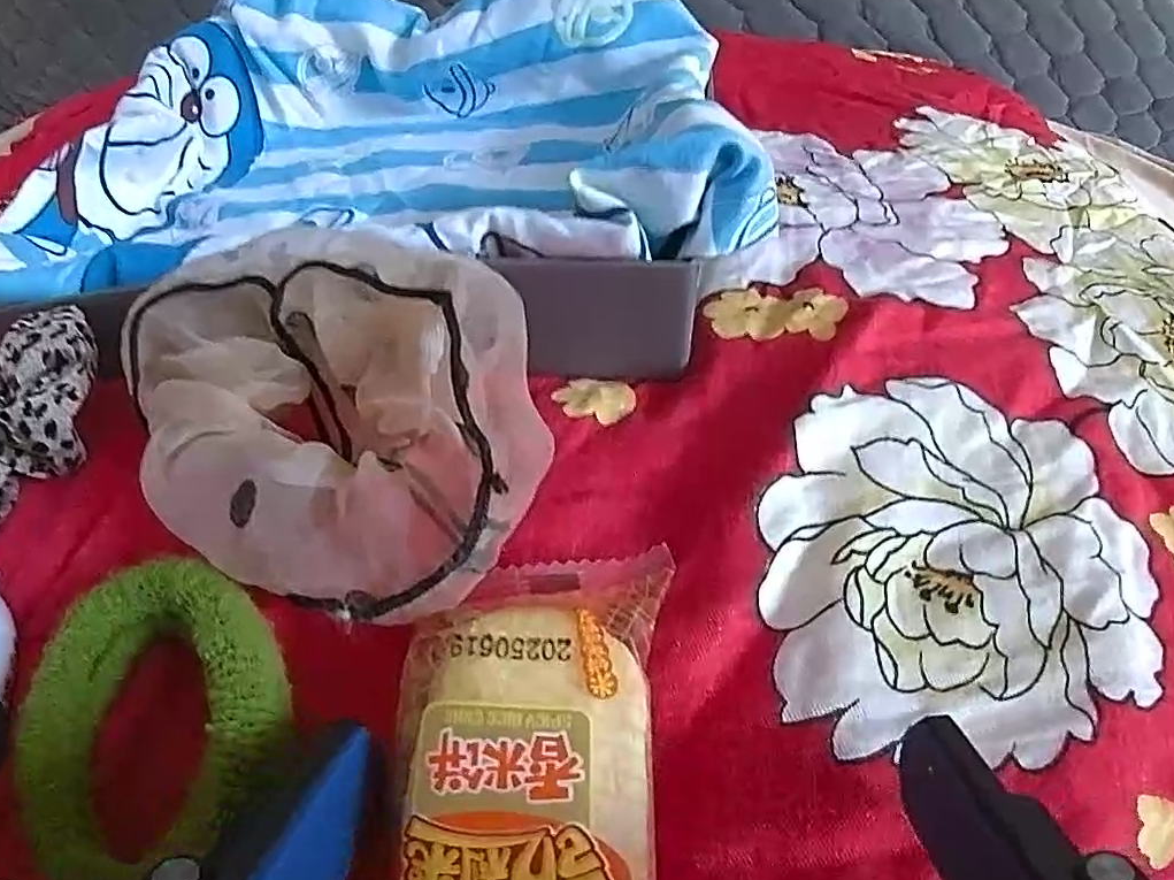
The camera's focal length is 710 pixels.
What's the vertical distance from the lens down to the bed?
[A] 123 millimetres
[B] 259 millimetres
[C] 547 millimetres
A
